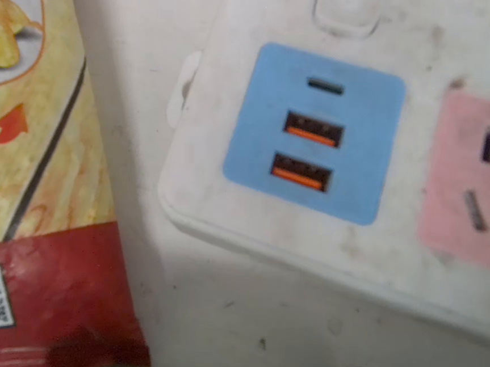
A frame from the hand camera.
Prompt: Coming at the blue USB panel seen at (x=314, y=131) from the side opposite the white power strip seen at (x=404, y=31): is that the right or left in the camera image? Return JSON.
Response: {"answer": "left"}

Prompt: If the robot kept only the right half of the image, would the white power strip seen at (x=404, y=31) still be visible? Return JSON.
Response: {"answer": "yes"}

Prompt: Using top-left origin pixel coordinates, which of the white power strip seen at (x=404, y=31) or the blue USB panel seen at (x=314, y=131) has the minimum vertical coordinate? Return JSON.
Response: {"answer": "the white power strip"}

